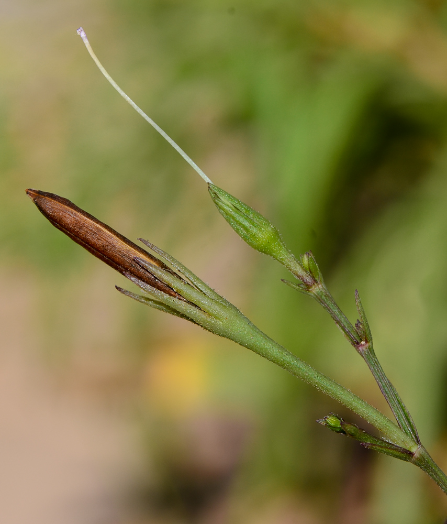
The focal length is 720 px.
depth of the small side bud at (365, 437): 0.05 meters
